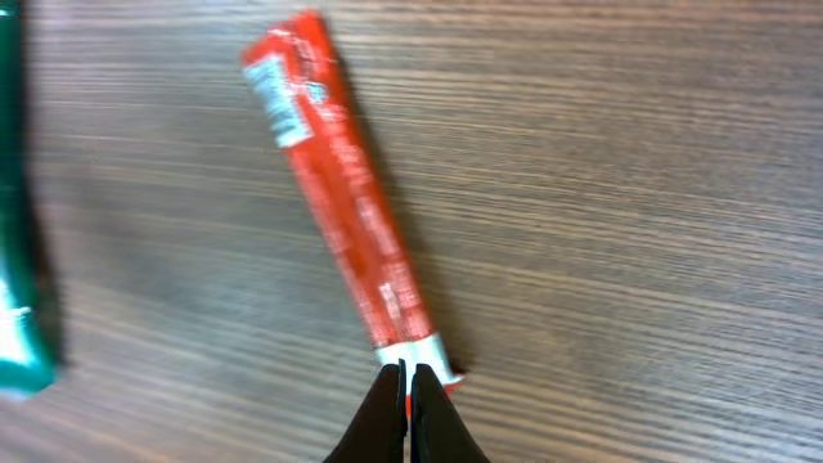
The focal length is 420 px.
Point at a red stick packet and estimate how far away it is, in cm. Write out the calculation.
Position in the image: (289, 62)
Opposite edges: (275, 26), (406, 362)
Apparent size = sqrt((406 - 275)^2 + (362 - 26)^2) = 361 px
Real size: about 13.4 cm
Distance = focal length * real size / apparent size = 420 * 13.4 / 361 = 15.6 cm
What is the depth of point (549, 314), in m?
0.151
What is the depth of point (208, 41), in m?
0.161
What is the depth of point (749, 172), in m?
0.124
